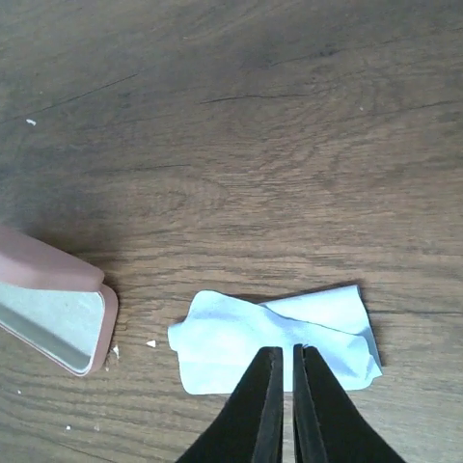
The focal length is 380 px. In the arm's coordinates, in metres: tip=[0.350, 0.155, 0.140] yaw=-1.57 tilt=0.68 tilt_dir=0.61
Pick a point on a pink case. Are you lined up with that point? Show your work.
Pink case: pixel (49, 298)
Spot straight below the gripper: (381, 315)
Gap right in the image ~ -0.282 m
Gap up in the image ~ -0.001 m
Image right, in the arm's axes = (cos(yaw), sin(yaw)) = (cos(-1.57), sin(-1.57)) = (0.001, -1.000)
Image up, in the arm's axes = (-sin(yaw), cos(yaw)) = (1.000, 0.001)
Move = gap right * image right + gap up * image up = -0.282 * (0.001, -1.000) + (-0.001) * (1.000, 0.001) = (-0.001, 0.282) m
Target = tip + move = (0.350, 0.155) + (-0.001, 0.282) = (0.349, 0.437) m
Length of the move = sqrt((-0.001)**2 + 0.282**2) = 0.282 m
Lined up (within 0.02 m)? 0.282 >= 0.02, so no
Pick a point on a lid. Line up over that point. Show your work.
Lid: pixel (17, 259)
Spot straight below the gripper: (381, 315)
Gap right in the image ~ -0.198 m
Gap up in the image ~ 0.030 m
Image right, in the arm's axes = (cos(yaw), sin(yaw)) = (cos(-1.57), sin(-1.57)) = (0.001, -1.000)
Image up, in the arm's axes = (-sin(yaw), cos(yaw)) = (1.000, 0.001)
Move = gap right * image right + gap up * image up = -0.198 * (0.001, -1.000) + 0.030 * (1.000, 0.001) = (0.030, 0.198) m
Target = tip + move = (0.350, 0.155) + (0.030, 0.198) = (0.380, 0.353) m
Length of the move = sqrt(0.030**2 + 0.198**2) = 0.200 m
Lined up to begin with (within 0.02 m)? 0.200 >= 0.02, so no
